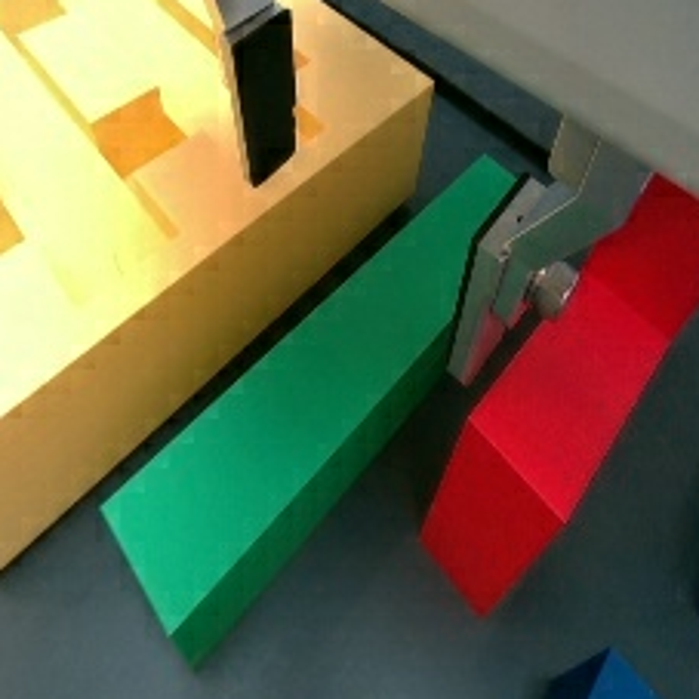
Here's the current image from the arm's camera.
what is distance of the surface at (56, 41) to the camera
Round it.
22 centimeters.
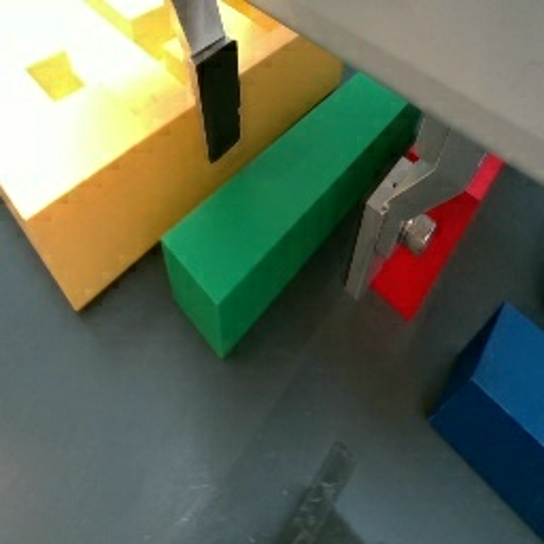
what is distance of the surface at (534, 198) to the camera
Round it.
23 centimeters.
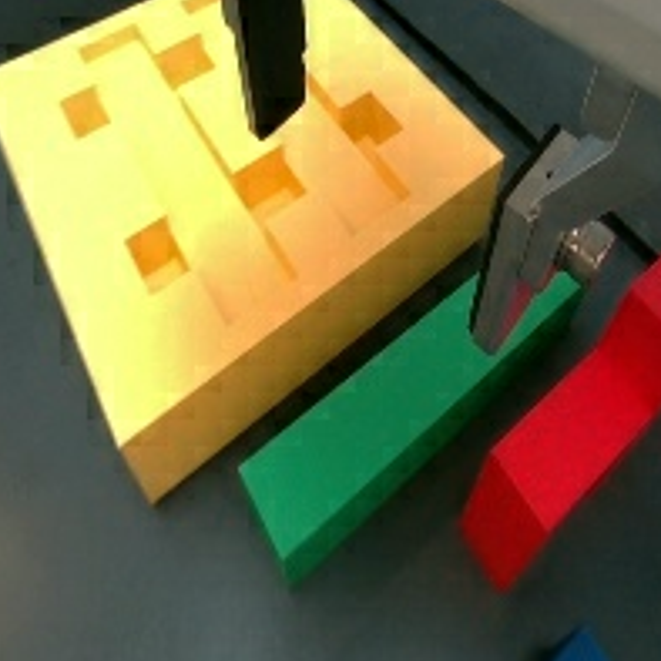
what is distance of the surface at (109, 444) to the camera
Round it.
28 centimeters.
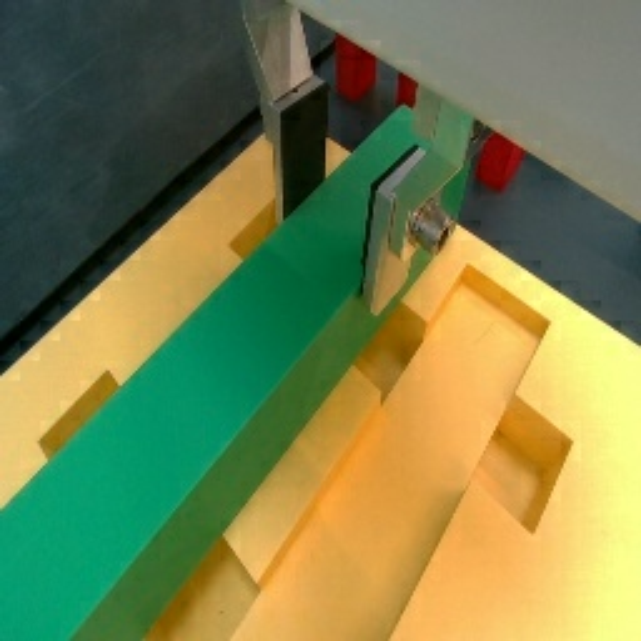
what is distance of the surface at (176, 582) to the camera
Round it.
12 centimeters.
